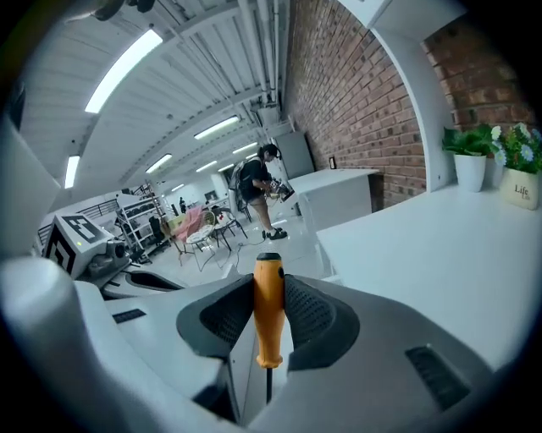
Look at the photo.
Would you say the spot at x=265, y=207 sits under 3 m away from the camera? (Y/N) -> Y
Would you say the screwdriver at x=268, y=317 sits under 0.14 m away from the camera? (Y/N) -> Y
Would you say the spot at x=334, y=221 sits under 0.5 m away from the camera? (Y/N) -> N
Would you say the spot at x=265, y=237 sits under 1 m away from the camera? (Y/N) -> N
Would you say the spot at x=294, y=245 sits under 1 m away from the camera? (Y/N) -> N
